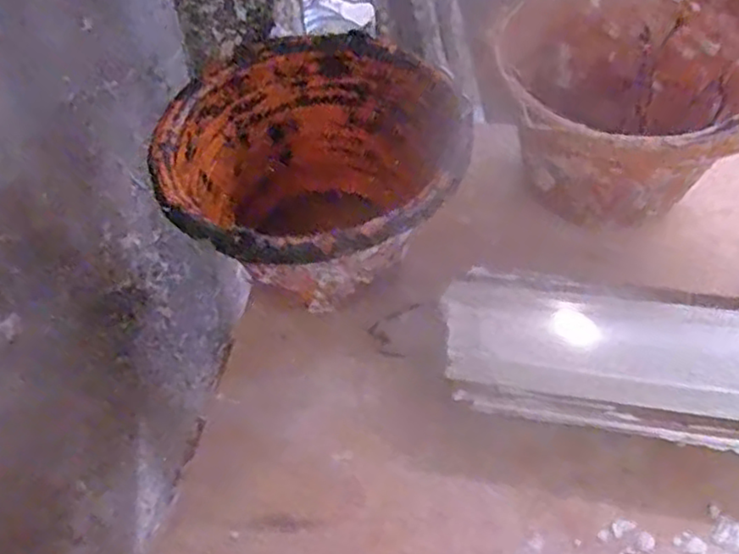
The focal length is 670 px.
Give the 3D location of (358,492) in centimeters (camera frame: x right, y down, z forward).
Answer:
(-0.9, 16.8, 52.7)

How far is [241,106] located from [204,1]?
11.1 centimetres

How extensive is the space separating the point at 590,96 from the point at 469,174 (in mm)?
151

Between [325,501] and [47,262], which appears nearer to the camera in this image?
[325,501]

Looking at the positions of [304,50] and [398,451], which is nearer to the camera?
[398,451]

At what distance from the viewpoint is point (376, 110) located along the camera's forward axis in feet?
2.19

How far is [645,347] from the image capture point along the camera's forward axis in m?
0.53

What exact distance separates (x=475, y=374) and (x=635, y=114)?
0.37m

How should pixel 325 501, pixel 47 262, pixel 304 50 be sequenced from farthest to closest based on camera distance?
1. pixel 47 262
2. pixel 304 50
3. pixel 325 501

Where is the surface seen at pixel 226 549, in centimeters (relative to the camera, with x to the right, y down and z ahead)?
(-10.8, 20.5, 50.2)

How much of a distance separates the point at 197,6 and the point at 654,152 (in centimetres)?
43.3

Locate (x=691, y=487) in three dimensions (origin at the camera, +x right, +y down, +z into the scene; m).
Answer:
(0.241, 0.159, 0.526)

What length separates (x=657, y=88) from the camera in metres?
0.70

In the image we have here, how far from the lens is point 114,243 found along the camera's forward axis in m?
0.84

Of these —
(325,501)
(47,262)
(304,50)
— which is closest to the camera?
(325,501)

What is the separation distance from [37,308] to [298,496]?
1.153 feet

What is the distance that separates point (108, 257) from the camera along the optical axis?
83.0 cm

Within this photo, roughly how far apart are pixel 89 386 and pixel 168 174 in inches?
15.63

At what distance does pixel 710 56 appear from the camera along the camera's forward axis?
0.66 m

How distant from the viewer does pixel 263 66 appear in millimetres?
622

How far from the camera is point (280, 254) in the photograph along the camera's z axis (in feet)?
1.56

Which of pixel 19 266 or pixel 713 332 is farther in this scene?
pixel 19 266

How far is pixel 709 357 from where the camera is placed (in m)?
0.53
